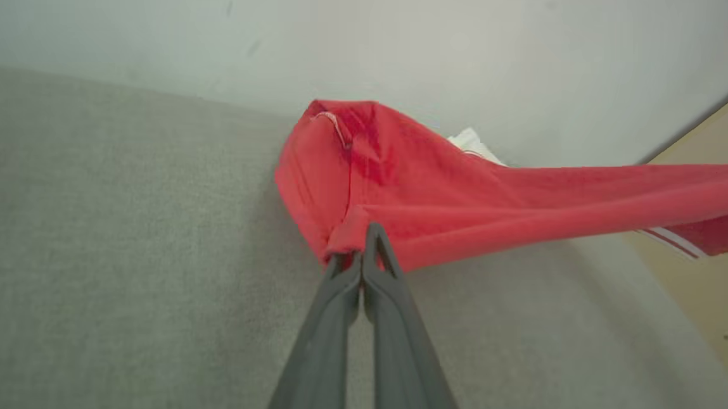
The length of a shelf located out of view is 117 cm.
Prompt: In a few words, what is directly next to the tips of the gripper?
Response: The red fabric

Prompt: Looking at this photo, what's the depth of the surface at 260,310?
Response: About 0.155 metres.

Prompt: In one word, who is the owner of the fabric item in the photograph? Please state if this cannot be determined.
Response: Unknown

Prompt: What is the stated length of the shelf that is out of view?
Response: The stated length of the shelf is 117 cm.

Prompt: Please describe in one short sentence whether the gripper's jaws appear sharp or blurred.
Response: The gripper's jaws appear somewhat blurred.

